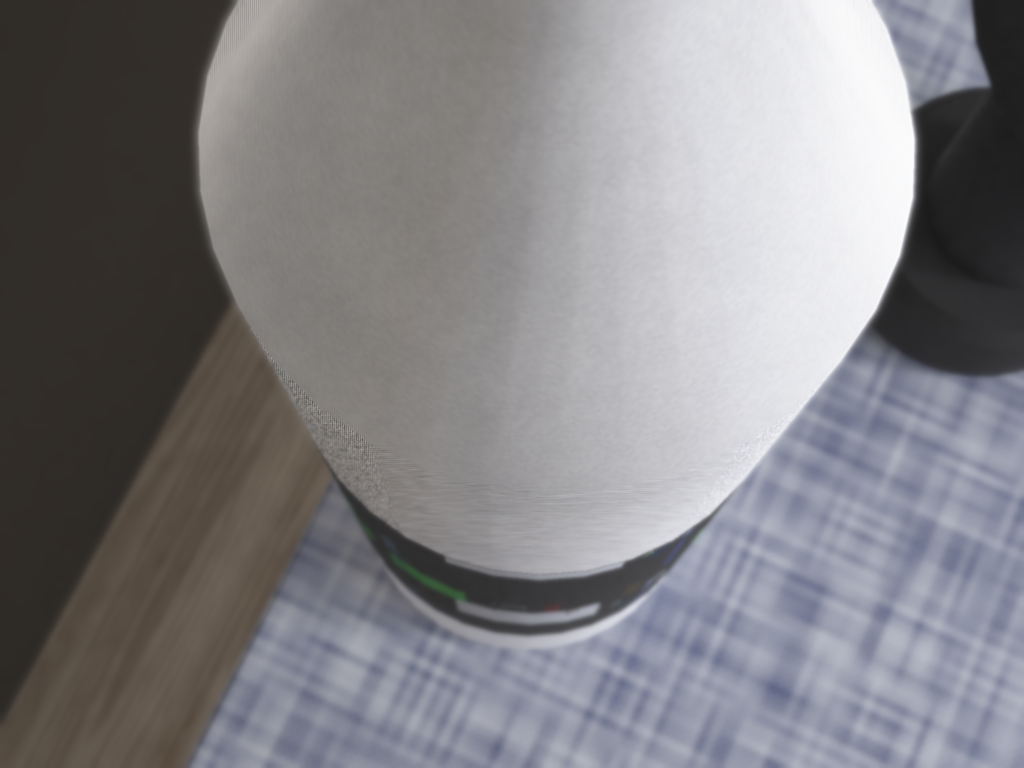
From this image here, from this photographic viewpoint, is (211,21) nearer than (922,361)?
No

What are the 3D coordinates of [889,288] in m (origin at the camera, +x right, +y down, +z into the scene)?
(0.097, -0.025, 0.396)

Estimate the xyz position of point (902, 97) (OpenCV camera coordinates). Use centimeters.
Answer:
(4.7, -3.5, 18.7)

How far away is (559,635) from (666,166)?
23.9cm

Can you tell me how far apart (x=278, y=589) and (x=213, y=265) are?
0.611 meters

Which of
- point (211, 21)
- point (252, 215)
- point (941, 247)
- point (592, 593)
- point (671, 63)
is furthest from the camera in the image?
point (211, 21)

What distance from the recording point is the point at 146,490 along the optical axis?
1.029m

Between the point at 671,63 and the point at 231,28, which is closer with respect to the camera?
the point at 671,63

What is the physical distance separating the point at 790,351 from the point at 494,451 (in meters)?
0.035

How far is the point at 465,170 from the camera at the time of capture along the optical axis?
5.74 inches

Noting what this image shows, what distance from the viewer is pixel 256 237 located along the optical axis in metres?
0.175

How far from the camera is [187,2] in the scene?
2.536 feet

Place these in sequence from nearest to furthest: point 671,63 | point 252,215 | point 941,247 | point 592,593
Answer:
point 671,63 → point 252,215 → point 592,593 → point 941,247

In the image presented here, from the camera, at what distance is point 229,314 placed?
1060 mm

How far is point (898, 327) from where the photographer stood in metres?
0.408

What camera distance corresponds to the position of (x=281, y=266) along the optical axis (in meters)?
0.173

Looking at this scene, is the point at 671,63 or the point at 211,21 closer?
the point at 671,63

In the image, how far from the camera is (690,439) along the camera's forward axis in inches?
6.91

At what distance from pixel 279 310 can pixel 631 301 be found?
44 mm

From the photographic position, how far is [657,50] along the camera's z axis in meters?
0.135

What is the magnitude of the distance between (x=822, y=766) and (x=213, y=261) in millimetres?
673

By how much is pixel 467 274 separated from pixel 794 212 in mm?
35

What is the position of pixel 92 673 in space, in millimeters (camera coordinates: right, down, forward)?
(-272, 188, 999)
